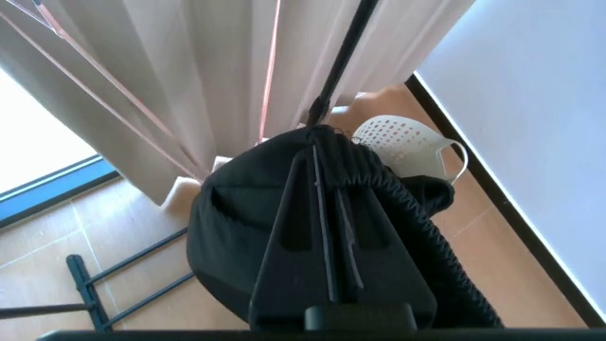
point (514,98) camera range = 127 cm
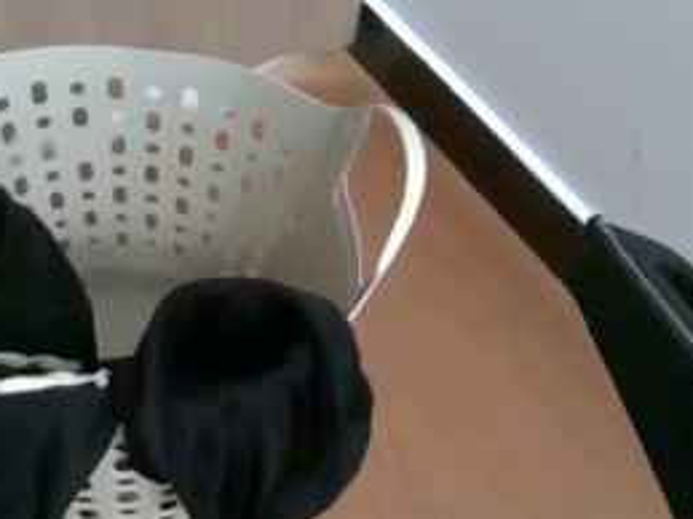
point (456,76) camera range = 115 cm
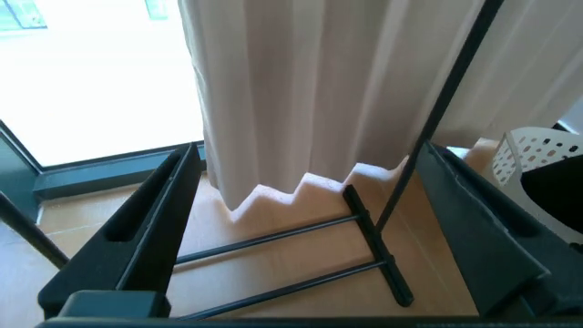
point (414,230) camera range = 98 cm
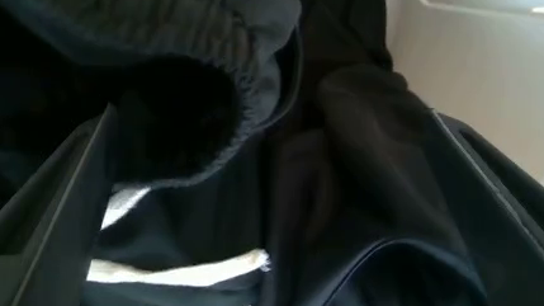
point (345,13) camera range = 46 cm
